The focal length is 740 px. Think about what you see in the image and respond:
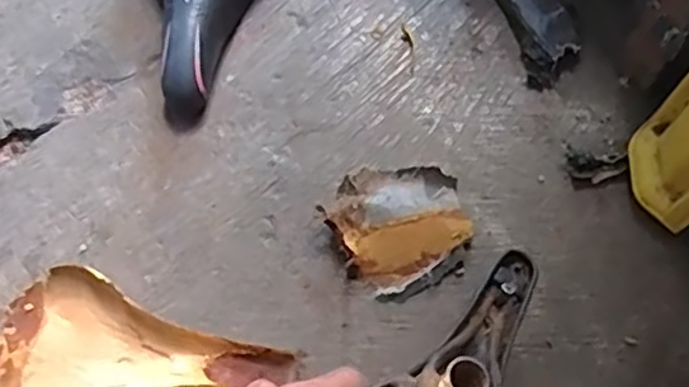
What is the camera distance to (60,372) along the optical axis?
58.3 cm

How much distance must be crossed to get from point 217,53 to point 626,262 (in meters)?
0.397

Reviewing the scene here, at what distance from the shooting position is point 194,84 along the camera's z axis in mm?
659

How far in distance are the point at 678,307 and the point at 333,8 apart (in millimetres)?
408

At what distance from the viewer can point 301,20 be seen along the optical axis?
0.709 meters

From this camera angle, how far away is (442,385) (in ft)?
1.344

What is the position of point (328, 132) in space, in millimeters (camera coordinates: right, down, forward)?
(-14, -53, 661)

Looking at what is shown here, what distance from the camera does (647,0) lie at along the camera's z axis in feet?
1.905

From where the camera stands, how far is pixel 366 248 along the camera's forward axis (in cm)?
60.6

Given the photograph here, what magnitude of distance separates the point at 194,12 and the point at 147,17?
0.247 feet

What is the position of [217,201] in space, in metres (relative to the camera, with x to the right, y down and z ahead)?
(-0.108, 0.007, 0.645)

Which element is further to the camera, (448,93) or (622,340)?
(448,93)

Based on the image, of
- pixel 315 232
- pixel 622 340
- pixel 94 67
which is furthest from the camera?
pixel 94 67

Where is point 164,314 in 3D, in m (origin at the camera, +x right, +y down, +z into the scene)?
(-0.145, 0.098, 0.607)

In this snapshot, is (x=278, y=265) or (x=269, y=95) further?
(x=269, y=95)

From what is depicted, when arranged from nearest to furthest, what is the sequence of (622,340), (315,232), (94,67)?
1. (622,340)
2. (315,232)
3. (94,67)

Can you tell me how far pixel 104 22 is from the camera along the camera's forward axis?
72.0 cm

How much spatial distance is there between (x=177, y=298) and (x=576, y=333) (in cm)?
32.4

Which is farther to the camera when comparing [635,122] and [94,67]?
[94,67]

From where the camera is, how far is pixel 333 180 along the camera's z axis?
63.8 cm

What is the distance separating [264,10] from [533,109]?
26.7 centimetres

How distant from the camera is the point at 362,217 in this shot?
0.614m

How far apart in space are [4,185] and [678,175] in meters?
0.563
